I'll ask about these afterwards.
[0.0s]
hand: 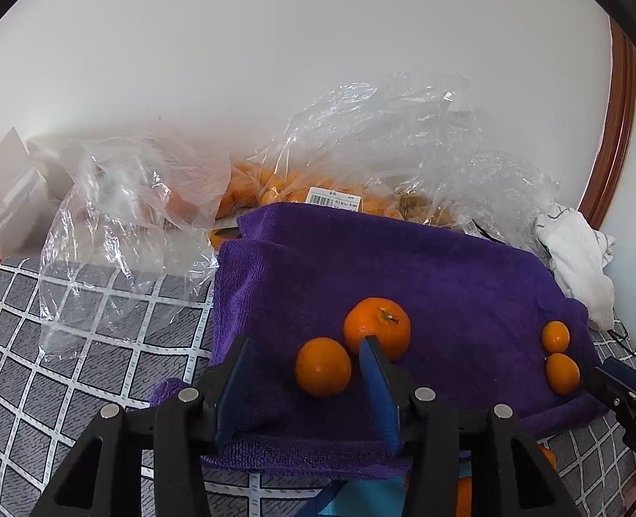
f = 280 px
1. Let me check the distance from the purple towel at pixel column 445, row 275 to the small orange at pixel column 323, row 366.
185mm
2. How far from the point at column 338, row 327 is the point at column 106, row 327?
168mm
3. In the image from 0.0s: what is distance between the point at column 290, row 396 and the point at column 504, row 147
480mm
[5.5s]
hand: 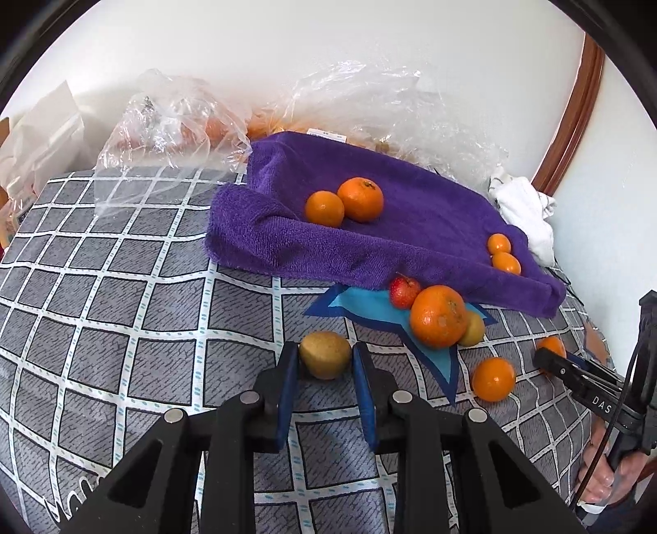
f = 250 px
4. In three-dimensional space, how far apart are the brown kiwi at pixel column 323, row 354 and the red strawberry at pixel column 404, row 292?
80mm
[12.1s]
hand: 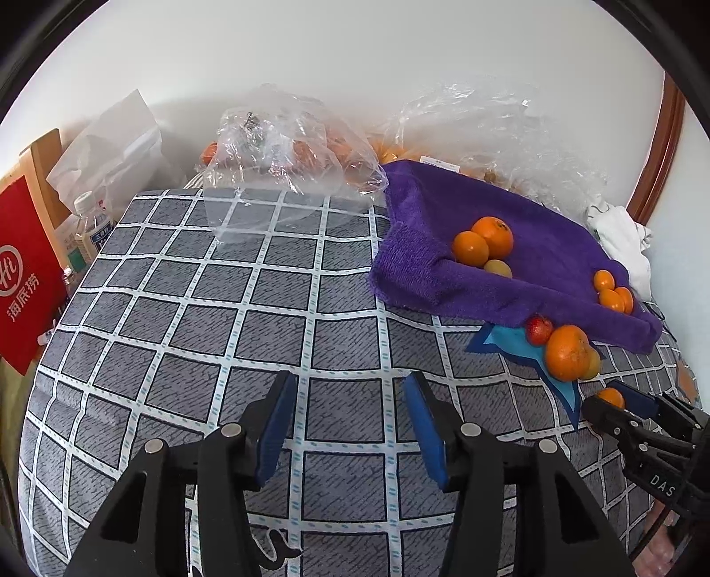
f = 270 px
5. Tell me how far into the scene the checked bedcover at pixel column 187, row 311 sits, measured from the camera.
152mm
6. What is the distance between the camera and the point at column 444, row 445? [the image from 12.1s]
69mm
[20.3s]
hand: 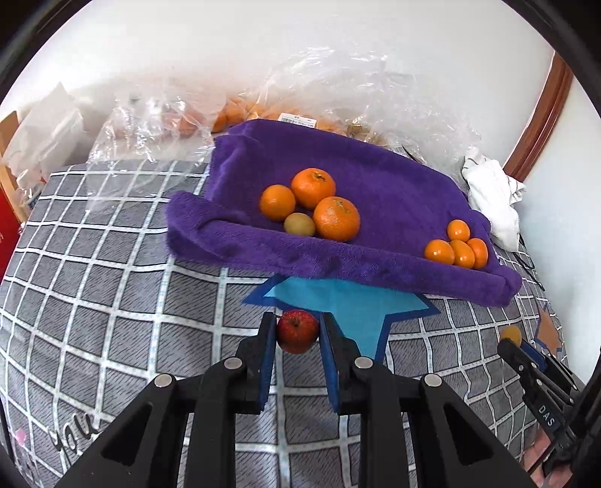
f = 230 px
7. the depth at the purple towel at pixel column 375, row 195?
270mm
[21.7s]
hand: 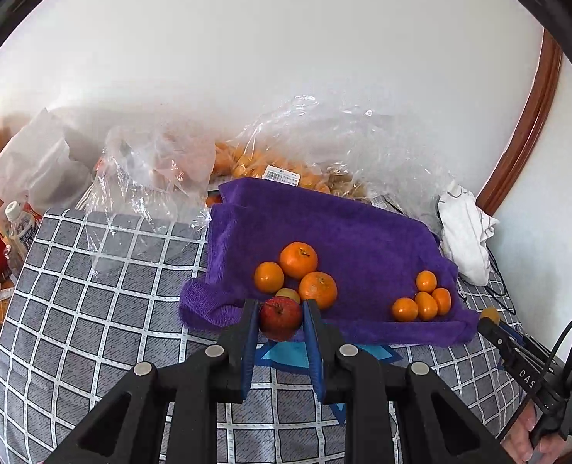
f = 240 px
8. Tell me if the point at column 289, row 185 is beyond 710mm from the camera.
no
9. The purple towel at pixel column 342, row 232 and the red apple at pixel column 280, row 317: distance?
267mm
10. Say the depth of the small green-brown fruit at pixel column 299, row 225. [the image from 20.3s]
184mm
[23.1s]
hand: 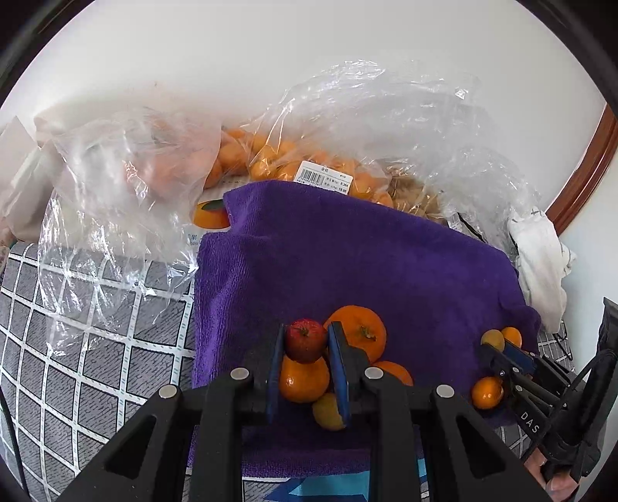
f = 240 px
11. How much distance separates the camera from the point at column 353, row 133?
242mm
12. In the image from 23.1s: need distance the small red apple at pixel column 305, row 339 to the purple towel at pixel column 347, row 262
113mm
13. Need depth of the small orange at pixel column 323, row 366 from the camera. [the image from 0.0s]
134mm
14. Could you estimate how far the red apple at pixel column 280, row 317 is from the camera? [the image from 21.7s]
107mm
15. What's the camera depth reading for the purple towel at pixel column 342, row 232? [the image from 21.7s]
355mm
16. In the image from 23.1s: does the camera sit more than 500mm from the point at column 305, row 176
no
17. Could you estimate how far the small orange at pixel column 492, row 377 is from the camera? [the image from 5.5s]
131mm
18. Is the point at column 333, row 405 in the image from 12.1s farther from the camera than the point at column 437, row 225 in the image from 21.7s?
no
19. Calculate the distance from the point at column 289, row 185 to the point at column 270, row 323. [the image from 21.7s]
264mm
